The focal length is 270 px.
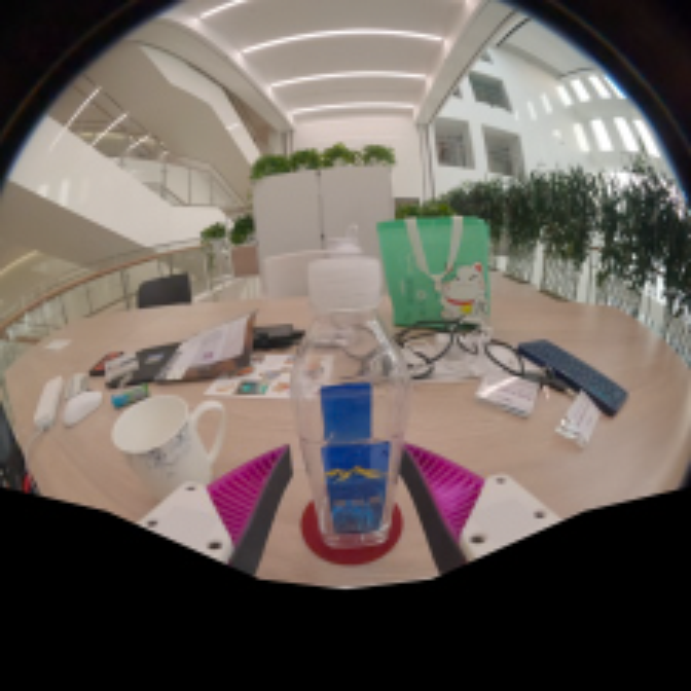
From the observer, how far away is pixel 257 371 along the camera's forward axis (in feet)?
1.534

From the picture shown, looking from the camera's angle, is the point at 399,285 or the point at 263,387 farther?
the point at 399,285

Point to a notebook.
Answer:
[186,350]

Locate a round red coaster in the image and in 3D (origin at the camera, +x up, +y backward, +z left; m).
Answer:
(350, 556), at (-0.173, -0.166, -0.002)

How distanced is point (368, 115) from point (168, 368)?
8.015 metres

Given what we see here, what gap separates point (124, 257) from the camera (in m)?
3.222

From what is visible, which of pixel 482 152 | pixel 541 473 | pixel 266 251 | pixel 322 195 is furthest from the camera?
pixel 482 152

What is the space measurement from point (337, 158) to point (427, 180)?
14.484ft

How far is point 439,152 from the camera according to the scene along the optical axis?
5.317 meters

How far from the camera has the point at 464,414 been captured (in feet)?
1.074

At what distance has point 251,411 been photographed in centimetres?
36.0

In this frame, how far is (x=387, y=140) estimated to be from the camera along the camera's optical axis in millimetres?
5617

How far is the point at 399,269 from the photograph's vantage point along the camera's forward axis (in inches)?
23.05

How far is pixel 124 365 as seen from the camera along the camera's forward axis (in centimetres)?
45.3

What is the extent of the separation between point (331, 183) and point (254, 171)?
1.019 meters

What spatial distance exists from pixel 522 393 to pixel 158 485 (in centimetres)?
46.2

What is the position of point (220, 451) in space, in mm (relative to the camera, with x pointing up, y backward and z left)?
(-131, -282, 153)

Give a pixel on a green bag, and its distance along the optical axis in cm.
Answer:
[436,266], 54.9 cm

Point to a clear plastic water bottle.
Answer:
[350, 417]

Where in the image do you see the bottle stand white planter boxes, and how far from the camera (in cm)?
(322, 211), 280.7 cm

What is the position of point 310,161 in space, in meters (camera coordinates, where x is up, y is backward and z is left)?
(2.179, -2.676, 0.445)

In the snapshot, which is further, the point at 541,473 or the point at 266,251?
the point at 266,251

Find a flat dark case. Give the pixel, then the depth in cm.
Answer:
(569,374), 35.2 cm
